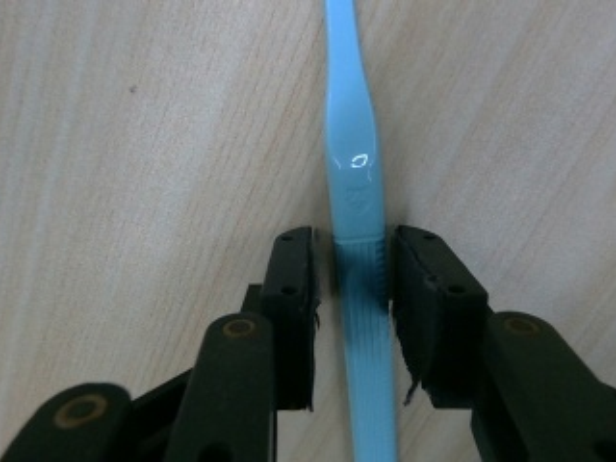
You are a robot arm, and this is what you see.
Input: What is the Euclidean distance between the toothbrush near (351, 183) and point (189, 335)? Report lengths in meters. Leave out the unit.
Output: 0.067
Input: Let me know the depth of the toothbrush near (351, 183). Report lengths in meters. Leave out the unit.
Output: 0.087
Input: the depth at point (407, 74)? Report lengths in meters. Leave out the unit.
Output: 0.097
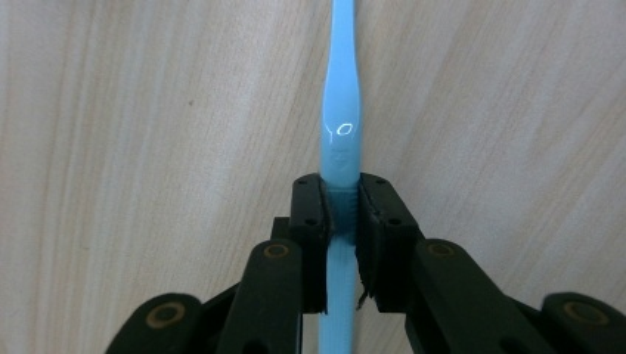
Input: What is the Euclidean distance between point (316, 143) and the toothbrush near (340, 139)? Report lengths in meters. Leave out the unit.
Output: 0.023
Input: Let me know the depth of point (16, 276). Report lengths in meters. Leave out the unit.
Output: 0.137
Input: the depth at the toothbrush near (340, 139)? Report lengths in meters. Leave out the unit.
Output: 0.091
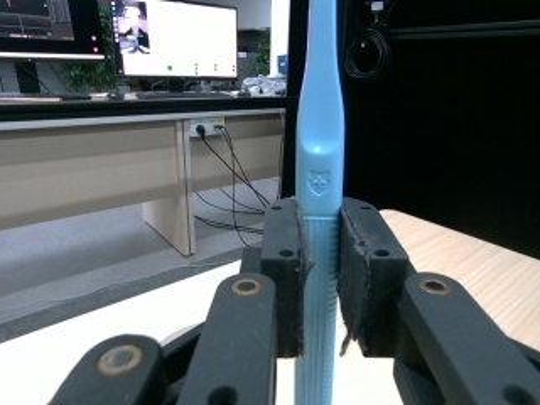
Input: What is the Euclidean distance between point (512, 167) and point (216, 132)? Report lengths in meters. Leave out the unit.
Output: 1.111
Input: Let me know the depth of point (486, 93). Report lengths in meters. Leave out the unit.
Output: 1.055
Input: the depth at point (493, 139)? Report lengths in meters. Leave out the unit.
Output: 1.061
